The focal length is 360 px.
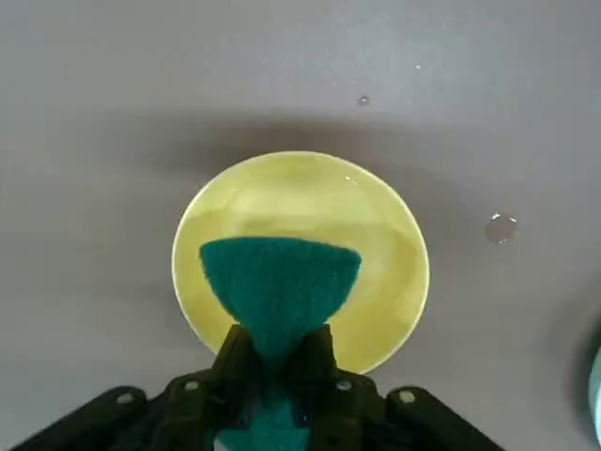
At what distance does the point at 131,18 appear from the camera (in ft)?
0.59

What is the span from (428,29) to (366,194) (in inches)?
3.30

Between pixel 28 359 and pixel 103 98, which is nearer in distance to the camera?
pixel 103 98

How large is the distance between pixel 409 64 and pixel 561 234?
125 mm

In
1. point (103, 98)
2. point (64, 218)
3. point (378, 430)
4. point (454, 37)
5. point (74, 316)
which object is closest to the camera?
point (378, 430)

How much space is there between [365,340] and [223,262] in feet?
0.31

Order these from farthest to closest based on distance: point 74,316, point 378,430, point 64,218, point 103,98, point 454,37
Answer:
point 74,316, point 64,218, point 103,98, point 454,37, point 378,430

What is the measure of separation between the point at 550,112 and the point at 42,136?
0.27 m

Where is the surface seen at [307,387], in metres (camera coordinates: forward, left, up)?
(0.106, -0.001, -0.046)

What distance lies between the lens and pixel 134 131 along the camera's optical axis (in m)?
0.20

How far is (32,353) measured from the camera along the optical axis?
0.25 m

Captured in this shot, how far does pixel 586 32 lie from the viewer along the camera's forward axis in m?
0.17

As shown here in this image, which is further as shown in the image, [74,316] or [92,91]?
[74,316]

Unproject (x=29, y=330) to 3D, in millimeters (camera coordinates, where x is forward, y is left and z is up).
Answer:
(245, 186, -69)

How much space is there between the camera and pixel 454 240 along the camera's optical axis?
204 mm

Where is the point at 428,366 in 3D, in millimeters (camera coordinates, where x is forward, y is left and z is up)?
(232, -80, -88)

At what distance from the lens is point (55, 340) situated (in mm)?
246

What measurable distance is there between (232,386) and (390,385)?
0.16 metres

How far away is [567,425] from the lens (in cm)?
23.8

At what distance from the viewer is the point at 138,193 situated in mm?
209

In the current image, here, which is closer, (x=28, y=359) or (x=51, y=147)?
(x=51, y=147)

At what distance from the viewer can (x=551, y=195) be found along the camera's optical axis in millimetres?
193

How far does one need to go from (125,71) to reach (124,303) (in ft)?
0.46
